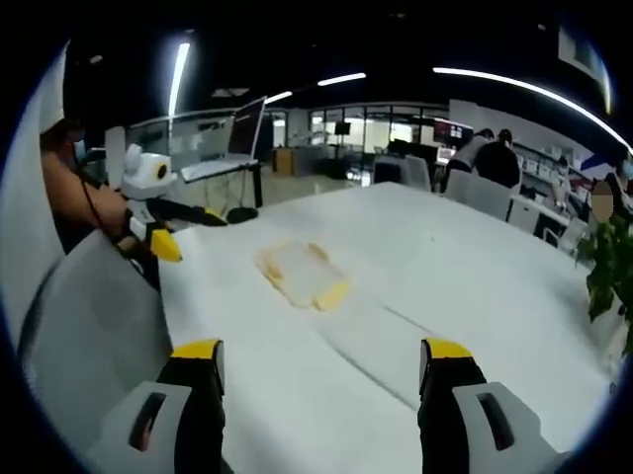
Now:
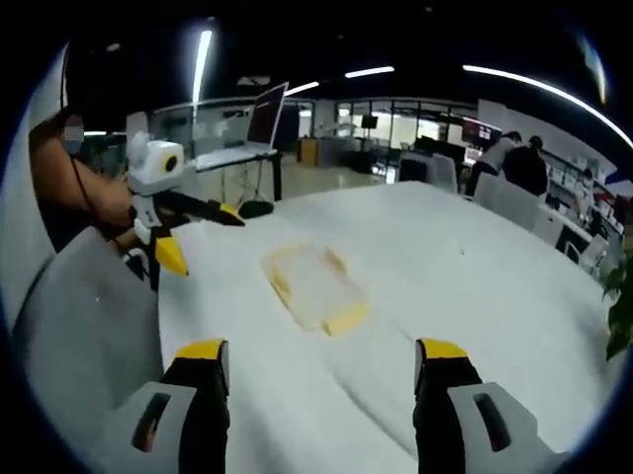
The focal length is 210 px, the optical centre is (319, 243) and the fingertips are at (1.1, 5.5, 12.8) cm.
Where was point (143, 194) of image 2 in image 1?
[138, 198]
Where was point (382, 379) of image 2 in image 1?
[373, 344]
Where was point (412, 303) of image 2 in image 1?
[392, 284]
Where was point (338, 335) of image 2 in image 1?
[328, 310]
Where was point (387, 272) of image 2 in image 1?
[366, 259]
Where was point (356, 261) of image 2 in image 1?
[338, 252]
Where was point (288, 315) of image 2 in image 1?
[281, 297]
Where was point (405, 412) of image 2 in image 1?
[399, 371]
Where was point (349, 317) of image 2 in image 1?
[336, 296]
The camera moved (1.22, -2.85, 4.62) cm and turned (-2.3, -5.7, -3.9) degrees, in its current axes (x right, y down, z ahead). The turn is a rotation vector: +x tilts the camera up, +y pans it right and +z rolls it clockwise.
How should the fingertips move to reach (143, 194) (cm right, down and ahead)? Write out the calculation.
In image 1: (138, 198)
Lens distortion: too large to triangulate
Depth ≈ 19.0 cm
Right of the camera ≈ -22.3 cm
Down from the camera ≈ -6.3 cm
From the fingertips = (right, down, depth) − fingertips = (-22.3, -6.3, 19.0) − (1.1, 5.5, 12.8) = (-23.4, -11.8, 6.2) cm
Between the fingers? no
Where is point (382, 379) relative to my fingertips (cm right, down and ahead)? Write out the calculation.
In image 1: (373, 344)
Lens distortion: too large to triangulate
Depth ≈ 18.8 cm
Right of the camera ≈ 6.9 cm
Down from the camera ≈ 15.0 cm
From the fingertips = (right, down, depth) − fingertips = (6.9, 15.0, 18.8) − (1.1, 5.5, 12.8) = (5.8, 9.5, 6.0) cm
Between the fingers? no
